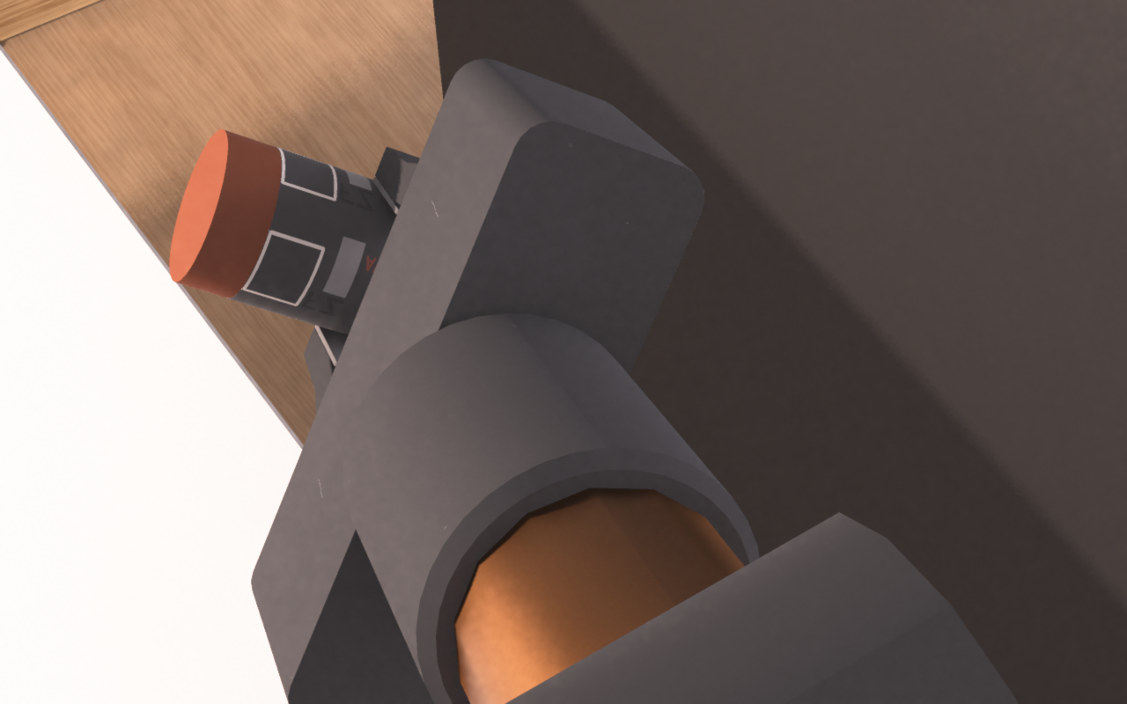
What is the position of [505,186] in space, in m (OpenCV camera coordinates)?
(-0.012, -0.035, 0.422)

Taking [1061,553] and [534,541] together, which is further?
[1061,553]

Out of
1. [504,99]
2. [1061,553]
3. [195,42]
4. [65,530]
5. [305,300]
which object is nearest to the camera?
[504,99]

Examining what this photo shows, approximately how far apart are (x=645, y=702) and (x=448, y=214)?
0.18 meters

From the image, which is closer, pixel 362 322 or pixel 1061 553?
pixel 362 322

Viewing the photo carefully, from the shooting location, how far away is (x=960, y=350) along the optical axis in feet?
3.76

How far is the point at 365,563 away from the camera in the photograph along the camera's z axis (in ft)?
1.46

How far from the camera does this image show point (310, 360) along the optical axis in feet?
1.83

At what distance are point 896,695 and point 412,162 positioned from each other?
11.03 inches

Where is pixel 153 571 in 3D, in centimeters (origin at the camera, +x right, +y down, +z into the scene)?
(-17.4, 9.3, 85.9)

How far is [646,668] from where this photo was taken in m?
0.30

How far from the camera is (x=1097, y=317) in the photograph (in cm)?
99.4

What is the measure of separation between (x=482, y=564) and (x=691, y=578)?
44 millimetres

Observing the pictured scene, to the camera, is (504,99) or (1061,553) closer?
(504,99)

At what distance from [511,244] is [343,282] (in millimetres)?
120

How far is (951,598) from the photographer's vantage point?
1.39 metres

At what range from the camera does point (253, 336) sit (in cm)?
180.7

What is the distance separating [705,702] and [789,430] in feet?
3.89

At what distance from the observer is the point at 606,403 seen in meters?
0.39

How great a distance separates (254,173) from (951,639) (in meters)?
0.29

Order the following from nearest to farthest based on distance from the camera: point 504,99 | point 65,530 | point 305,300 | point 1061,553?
point 504,99, point 305,300, point 65,530, point 1061,553

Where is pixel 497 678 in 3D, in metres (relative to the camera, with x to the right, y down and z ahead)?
(-0.011, 0.055, 0.343)

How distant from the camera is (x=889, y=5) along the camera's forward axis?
989mm
